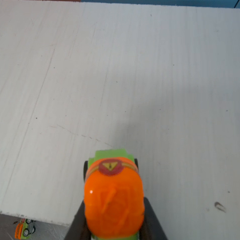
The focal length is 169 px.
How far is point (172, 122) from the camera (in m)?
0.128
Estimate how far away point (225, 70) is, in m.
0.144
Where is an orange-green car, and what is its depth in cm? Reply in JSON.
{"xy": [113, 199], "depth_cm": 6.7}
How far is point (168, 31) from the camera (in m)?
0.166
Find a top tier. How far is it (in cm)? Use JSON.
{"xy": [62, 82], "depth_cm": 14.8}
